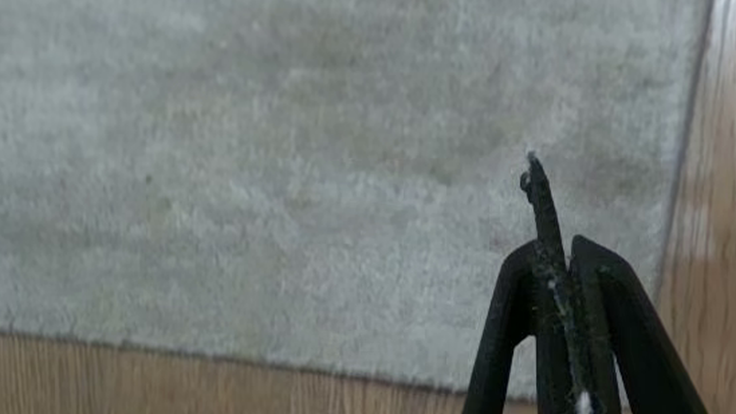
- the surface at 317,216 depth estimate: 57.6 cm
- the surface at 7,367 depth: 62.3 cm
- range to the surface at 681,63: 53.9 cm
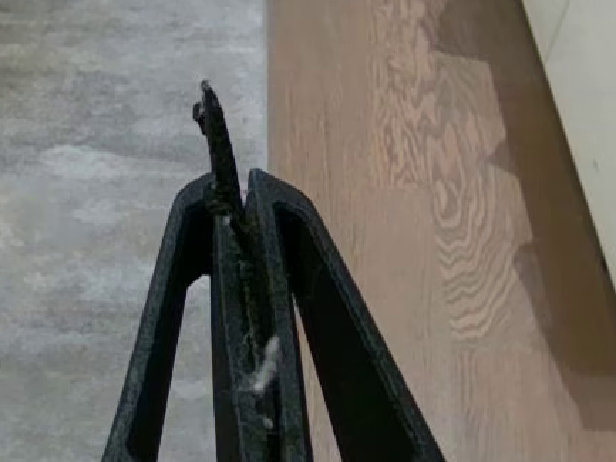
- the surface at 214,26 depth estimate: 181.2 cm
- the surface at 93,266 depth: 138.2 cm
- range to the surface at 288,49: 180.0 cm
